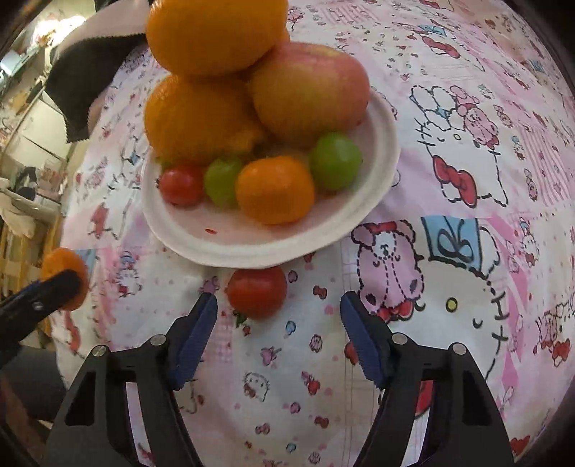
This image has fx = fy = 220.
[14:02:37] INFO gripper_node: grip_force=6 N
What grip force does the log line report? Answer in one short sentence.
The log reports a grip force of 6 N.
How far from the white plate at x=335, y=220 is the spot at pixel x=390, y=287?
52 millimetres.
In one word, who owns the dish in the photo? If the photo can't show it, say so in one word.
Unknown
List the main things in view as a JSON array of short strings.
["white dish", "round red, orange and green fruit-like items", "printed cloth", "black gripper fingers"]
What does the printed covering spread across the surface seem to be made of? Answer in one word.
Fabric
